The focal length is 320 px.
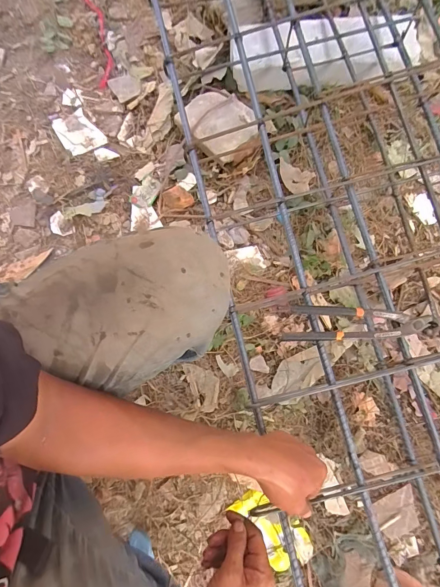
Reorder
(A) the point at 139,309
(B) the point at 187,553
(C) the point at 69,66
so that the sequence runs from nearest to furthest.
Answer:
(A) the point at 139,309
(B) the point at 187,553
(C) the point at 69,66

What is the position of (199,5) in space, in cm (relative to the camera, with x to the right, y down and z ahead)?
(-4.6, -63.3, 77.6)

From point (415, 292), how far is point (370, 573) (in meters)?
0.534

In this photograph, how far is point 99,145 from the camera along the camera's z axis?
732 millimetres

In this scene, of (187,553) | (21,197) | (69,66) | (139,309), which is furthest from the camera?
(69,66)

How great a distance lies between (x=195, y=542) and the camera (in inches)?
21.05

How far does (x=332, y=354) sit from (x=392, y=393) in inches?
5.33

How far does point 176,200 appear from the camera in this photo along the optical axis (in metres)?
0.684

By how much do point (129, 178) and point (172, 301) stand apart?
538 mm

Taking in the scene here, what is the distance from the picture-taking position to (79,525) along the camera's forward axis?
0.308 meters

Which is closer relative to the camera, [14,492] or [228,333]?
[14,492]

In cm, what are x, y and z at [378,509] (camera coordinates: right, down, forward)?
(28.9, 39.5, 55.6)

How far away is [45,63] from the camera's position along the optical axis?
0.774 metres

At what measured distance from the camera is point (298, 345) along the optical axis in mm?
635

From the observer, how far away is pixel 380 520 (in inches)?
21.57

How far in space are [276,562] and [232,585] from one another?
0.265 m

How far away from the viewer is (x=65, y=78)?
77.5cm

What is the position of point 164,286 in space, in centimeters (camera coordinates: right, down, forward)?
(-4.6, -0.4, 26.6)

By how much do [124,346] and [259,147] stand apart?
58.2 cm

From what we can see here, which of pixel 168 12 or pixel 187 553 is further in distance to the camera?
pixel 168 12

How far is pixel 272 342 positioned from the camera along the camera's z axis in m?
0.635

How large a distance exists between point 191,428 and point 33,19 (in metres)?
0.967

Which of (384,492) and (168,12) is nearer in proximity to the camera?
(384,492)
